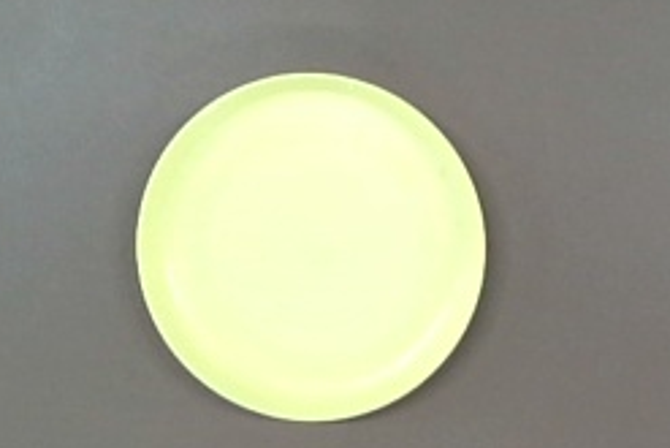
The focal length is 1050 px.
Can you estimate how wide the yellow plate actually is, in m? The yellow plate: about 0.186 m.
